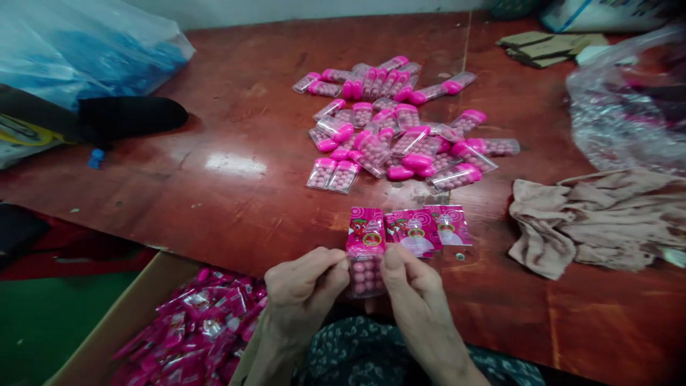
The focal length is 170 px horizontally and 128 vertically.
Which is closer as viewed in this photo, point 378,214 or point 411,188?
point 378,214

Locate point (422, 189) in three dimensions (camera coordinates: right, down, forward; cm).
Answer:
(11.6, -0.5, 25.9)

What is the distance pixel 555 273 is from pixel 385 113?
366mm

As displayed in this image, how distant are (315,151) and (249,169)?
129mm

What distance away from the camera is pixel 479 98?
1.040 feet

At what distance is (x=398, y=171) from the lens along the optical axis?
0.27m

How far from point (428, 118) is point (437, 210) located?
22.9cm

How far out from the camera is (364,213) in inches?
6.48

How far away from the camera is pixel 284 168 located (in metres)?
0.30

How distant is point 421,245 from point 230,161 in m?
0.38

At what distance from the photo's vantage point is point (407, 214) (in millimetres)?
228

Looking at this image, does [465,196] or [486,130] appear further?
[486,130]

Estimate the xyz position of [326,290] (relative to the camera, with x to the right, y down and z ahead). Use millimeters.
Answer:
(-17, 108, 138)

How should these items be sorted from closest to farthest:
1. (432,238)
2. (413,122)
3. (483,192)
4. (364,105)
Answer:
(432,238), (483,192), (413,122), (364,105)

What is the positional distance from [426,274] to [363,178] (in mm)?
184

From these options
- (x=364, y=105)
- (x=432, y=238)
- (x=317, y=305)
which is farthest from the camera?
(x=364, y=105)

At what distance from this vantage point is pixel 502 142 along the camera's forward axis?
263mm

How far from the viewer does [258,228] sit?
0.26 meters

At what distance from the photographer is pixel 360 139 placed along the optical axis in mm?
254

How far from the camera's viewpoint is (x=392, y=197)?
0.839 ft

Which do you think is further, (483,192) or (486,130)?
(486,130)

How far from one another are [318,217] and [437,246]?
0.17 m

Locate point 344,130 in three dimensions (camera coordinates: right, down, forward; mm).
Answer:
(-4, -138, 286)
